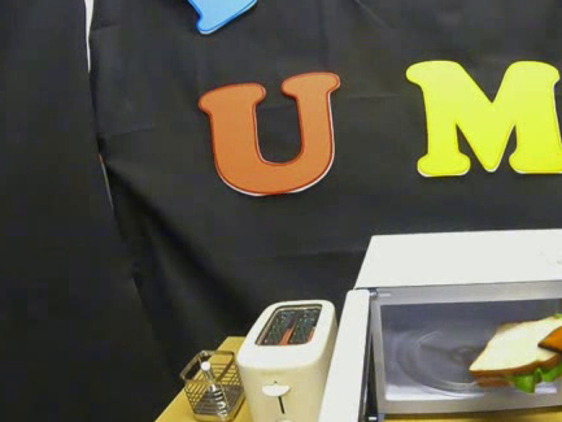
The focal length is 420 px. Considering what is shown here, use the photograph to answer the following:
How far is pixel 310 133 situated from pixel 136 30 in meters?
0.553

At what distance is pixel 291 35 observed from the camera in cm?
89.1

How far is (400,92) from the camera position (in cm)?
85.6

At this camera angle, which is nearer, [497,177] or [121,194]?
[497,177]

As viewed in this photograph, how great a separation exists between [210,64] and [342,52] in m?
0.298

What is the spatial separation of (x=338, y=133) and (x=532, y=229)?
1.632 ft

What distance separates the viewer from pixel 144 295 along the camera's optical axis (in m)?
0.978

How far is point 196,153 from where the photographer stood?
0.936 metres

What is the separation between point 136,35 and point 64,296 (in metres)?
0.724

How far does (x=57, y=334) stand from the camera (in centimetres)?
79.0

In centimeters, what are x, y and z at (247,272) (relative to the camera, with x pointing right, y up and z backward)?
(-7.9, -15.7, -94.0)

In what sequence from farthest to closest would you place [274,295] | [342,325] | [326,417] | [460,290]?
1. [274,295]
2. [460,290]
3. [342,325]
4. [326,417]

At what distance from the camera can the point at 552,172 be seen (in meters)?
0.785

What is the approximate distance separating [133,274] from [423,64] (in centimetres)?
86.7

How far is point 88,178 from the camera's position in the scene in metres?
0.894

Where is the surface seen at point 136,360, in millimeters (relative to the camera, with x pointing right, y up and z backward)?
(-374, -403, -936)

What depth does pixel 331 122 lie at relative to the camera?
0.891m

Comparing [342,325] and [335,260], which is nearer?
[342,325]

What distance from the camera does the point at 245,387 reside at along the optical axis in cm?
51.8

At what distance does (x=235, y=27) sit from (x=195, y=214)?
1.694ft

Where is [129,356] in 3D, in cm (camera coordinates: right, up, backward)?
(-38.8, -38.5, -92.0)

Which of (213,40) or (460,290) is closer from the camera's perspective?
(460,290)

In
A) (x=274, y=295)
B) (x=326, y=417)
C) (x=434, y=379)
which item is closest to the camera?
(x=326, y=417)
